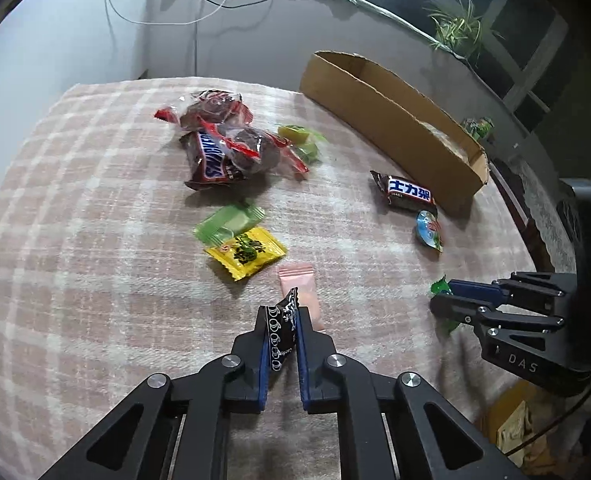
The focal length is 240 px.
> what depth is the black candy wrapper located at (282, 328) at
approximately 108 millimetres
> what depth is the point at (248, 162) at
approximately 139 millimetres
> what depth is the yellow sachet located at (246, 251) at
approximately 133 millimetres
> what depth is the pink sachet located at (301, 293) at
approximately 142 millimetres
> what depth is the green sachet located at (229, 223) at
approximately 148 millimetres
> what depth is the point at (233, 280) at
approximately 133 millimetres
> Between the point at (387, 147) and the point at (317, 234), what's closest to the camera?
the point at (317, 234)
